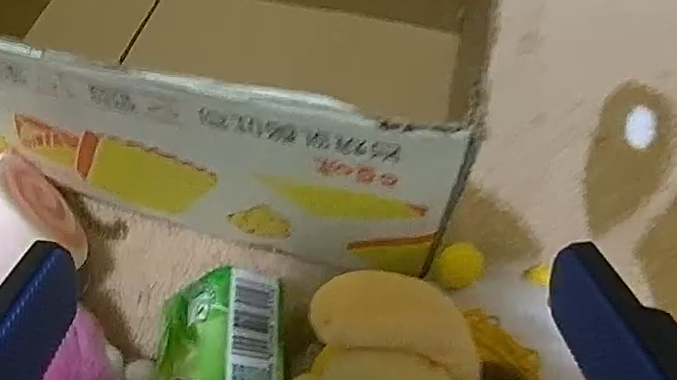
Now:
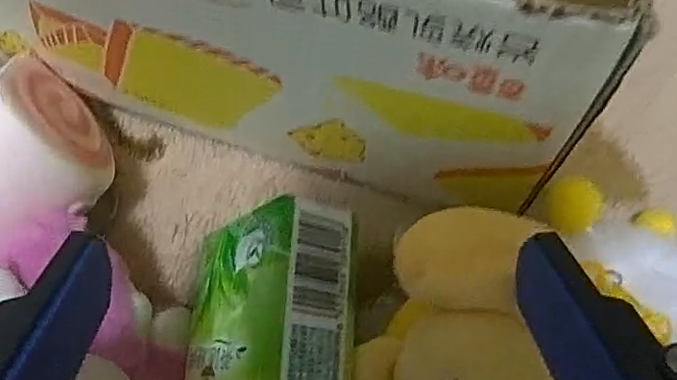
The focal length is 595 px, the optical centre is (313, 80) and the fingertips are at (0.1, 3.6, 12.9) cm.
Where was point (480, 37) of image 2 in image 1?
[356, 146]
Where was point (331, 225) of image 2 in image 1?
[261, 287]
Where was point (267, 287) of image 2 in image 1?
[212, 336]
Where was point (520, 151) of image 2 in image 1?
[410, 225]
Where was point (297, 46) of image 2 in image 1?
[225, 152]
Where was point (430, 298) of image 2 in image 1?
[337, 341]
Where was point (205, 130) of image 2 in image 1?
[161, 215]
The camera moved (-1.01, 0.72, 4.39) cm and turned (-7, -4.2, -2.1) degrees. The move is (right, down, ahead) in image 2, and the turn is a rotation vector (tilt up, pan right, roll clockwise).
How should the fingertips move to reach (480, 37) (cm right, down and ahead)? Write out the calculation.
In image 1: (356, 146)
Lens distortion: small
With the camera's turn undone = (356, 146) rotated by (7, 4.2, 2.1) degrees = (399, 76)
Parallax in x = 399 - 480 = -81 px
Pixels from centre = 399 - 313 = 86 px
Depth = (focal length × move right - pixels from centre × move ahead) / parallax = (595 × (-1.01) - 86 × 4.39) / (-81) = (-600.95 - 377.54) / (-81) = -978.49 / (-81) = 12.1 cm
Right of the camera = (x - centre x) × depth / focal length = (480 - 313) × 12.1 / 595 = 3.4 cm
Down from the camera = (y - centre y) × depth / focal length = (37 - 80) × 12.1 / 595 = -0.9 cm
From the fingertips = (right, down, depth) - fingertips = (3.4, -0.9, 12.1) - (0.1, 3.6, 12.9) = (3.3, -4.5, -0.8) cm
Would closing now pinch that exact spot? no
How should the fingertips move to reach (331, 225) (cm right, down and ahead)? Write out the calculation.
In image 1: (261, 287)
Lens distortion: too large to triangulate
Depth ≈ 15.0 cm
Right of the camera = (x - centre x) × depth / focal length = (331 - 313) × 15.0 / 595 = 0.5 cm
Down from the camera = (y - centre y) × depth / focal length = (225 - 80) × 15.0 / 595 = 3.7 cm
From the fingertips = (right, down, depth) - fingertips = (0.5, 3.7, 15.0) - (0.1, 3.6, 12.9) = (0.4, 0.1, 2.1) cm
Would closing now pinch that exact spot? no
